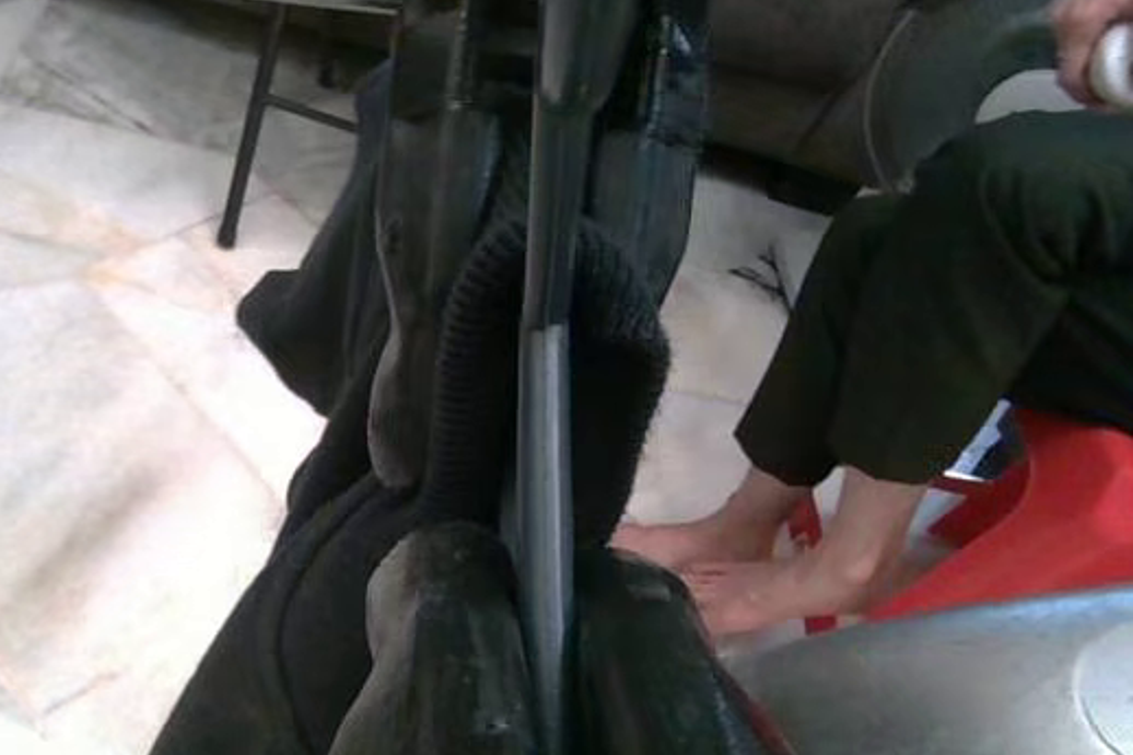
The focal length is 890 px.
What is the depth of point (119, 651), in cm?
82.3
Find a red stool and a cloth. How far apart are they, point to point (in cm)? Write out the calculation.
Red stool: pixel (1037, 532), depth ≈ 71.7 cm
Cloth: pixel (961, 294), depth ≈ 67.1 cm
Difference in the image plane ≈ 20.3 cm
Depth difference = 71.7 - 67.1 = 4.6 cm
Distance = √(difference in the image plane² + depth difference²) = √(20.3² + 4.6²) = 20.8 cm
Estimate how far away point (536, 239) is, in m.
0.078
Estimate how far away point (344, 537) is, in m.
0.134
